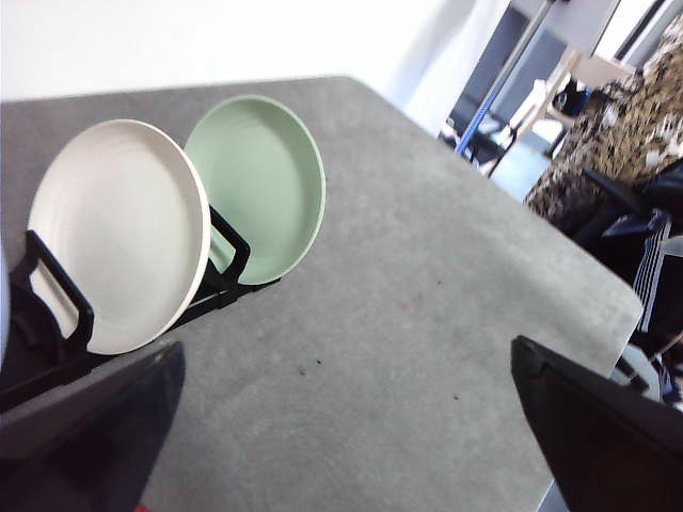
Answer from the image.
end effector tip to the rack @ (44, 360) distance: 391 millimetres
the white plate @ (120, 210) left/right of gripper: Left
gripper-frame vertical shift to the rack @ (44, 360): Down by 157 millimetres
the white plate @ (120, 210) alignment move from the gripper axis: Left by 215 millimetres and down by 48 millimetres
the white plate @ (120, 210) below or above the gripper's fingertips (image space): Above
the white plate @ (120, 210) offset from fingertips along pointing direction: 328 millimetres
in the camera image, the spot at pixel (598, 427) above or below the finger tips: Below
